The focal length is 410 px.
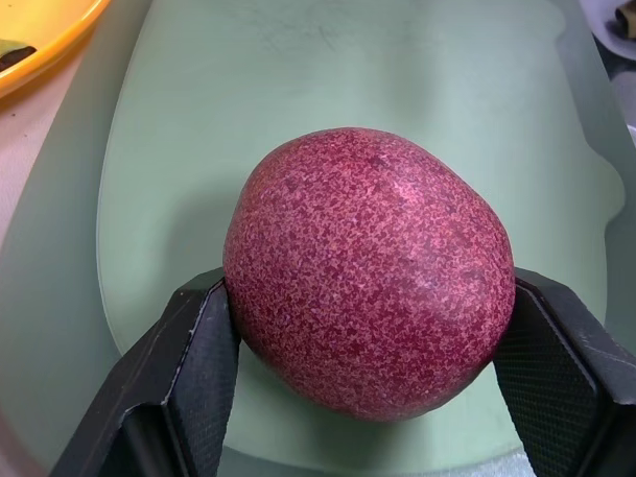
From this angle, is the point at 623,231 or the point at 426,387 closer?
the point at 426,387

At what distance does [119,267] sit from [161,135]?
0.05 metres

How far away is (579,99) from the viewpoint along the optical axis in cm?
16.0

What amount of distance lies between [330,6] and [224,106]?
73 millimetres

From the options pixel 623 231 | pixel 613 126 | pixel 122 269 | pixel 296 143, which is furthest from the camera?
pixel 613 126

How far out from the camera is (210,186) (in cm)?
12.3

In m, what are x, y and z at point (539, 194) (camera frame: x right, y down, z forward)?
(0.073, -0.014, 0.133)

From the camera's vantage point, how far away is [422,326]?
0.07m

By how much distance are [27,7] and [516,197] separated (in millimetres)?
186

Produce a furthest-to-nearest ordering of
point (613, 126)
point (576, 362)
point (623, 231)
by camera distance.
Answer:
point (613, 126) → point (623, 231) → point (576, 362)

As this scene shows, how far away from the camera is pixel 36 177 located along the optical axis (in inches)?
4.73

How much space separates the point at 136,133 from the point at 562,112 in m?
0.15

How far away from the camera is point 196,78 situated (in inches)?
5.65

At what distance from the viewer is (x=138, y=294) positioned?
0.10 m

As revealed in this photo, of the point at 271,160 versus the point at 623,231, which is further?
the point at 623,231

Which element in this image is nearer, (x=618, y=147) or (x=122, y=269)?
(x=122, y=269)

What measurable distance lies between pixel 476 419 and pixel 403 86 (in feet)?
0.38

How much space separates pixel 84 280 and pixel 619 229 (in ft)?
0.53

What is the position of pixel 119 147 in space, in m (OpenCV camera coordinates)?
(-0.061, -0.028, 0.126)

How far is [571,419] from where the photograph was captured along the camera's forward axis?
0.06m

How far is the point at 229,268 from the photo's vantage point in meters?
0.08

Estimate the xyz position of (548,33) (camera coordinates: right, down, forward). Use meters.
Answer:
(0.103, -0.092, 0.180)

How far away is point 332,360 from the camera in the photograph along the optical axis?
71 mm
